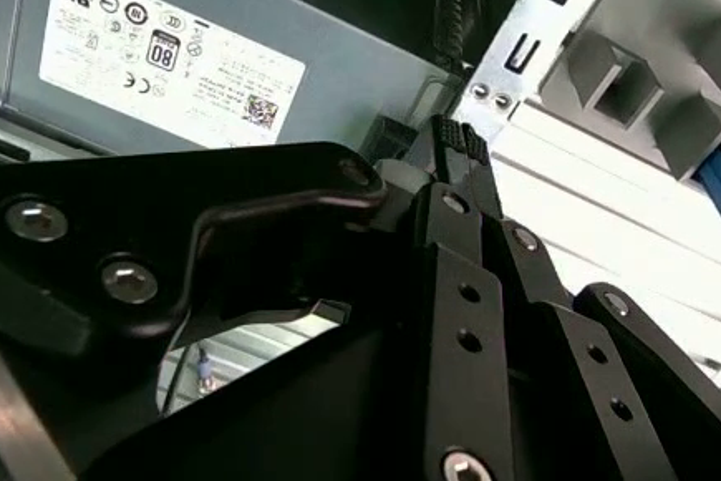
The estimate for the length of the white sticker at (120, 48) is 0.076 m.
